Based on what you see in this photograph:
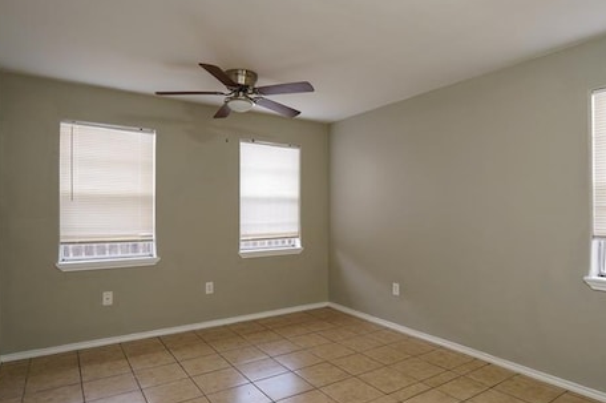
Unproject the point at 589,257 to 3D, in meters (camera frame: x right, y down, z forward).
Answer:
(1.99, 0.38, 2.65)

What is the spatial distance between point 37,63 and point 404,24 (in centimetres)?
287

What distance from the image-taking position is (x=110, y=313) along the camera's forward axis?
3944 millimetres

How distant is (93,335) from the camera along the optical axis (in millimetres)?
3875

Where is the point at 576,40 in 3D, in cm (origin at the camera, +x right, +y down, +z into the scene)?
(189, -111, 262)

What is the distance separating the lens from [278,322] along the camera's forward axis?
4558mm

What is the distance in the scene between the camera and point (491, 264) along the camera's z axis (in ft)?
10.8

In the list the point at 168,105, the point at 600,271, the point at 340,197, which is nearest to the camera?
the point at 600,271

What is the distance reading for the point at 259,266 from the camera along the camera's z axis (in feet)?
15.7

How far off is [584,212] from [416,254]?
1.63 m

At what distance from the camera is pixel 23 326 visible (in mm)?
3601

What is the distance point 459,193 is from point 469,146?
0.43 m

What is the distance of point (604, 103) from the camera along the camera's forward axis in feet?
8.47

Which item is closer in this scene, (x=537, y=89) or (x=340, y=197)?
(x=537, y=89)

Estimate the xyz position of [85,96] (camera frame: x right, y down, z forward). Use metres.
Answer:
(-2.03, -0.99, 3.81)

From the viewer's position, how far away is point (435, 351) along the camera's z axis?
3.58 m

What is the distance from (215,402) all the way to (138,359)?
1.13 metres

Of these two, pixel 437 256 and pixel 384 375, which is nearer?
pixel 384 375

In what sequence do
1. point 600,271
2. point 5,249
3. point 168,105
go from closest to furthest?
1. point 600,271
2. point 5,249
3. point 168,105

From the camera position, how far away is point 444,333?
372 cm

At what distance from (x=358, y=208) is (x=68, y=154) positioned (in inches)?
121

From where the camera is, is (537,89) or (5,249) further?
(5,249)

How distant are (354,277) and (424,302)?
1.12 metres
